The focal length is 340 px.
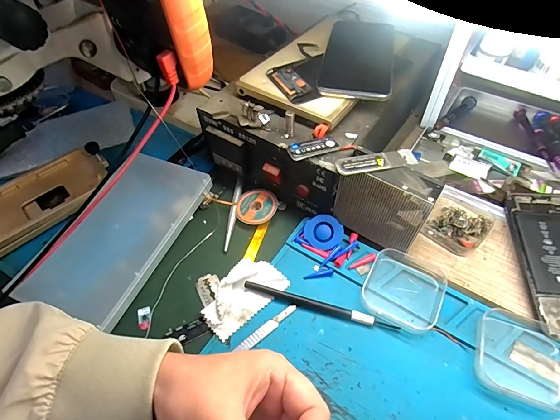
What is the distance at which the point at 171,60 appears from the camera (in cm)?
25.4

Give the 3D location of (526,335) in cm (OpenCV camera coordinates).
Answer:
(20.2, 10.2, 27.5)

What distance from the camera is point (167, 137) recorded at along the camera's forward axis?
17.68 inches

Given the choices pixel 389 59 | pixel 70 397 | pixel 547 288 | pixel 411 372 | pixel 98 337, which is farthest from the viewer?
pixel 389 59

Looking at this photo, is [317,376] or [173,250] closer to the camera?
[317,376]

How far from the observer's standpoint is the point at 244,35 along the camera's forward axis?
1.745 feet

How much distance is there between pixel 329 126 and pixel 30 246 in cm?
32.9

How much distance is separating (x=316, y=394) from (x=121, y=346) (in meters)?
0.136

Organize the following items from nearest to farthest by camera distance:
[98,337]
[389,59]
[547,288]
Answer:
[98,337], [547,288], [389,59]

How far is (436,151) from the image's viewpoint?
0.416 metres

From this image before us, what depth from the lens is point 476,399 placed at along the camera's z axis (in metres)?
0.252

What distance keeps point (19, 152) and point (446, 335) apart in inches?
20.42

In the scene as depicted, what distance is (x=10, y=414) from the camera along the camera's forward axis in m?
0.197

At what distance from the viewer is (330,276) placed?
1.046 ft

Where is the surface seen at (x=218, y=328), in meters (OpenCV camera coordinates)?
(-0.053, 0.102, 0.289)

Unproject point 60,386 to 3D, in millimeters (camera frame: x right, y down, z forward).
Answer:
(-138, 112, 212)

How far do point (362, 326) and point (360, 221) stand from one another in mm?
96

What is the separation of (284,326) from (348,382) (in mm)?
66

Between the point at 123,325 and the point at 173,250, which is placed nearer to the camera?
the point at 123,325

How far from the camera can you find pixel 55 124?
0.448 m

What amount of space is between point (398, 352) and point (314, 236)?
4.90 inches

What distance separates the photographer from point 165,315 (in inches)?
11.89

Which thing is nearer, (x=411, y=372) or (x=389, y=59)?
(x=411, y=372)
